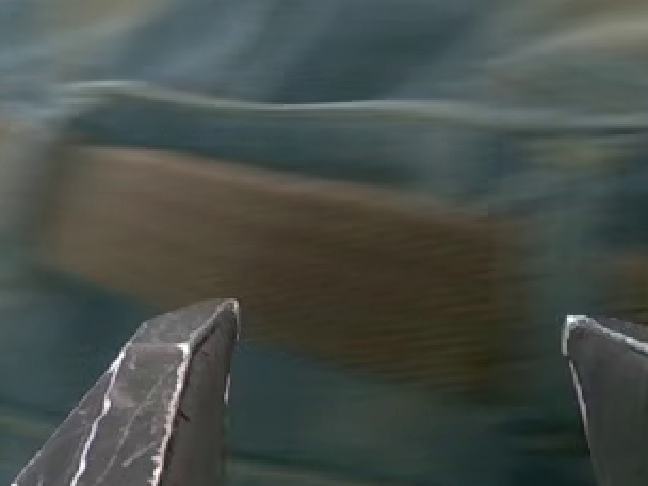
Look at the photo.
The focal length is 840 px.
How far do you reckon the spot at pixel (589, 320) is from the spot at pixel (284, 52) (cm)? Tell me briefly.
Approximately 18.4 cm.
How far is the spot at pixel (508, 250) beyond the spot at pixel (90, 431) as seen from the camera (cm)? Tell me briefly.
Around 6.3 cm, I think.
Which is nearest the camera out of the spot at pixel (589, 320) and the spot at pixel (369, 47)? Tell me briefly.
That's the spot at pixel (589, 320).
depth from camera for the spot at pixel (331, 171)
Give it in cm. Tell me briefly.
Depth: 16.6 cm.
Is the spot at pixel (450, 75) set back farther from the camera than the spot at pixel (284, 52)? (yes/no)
No
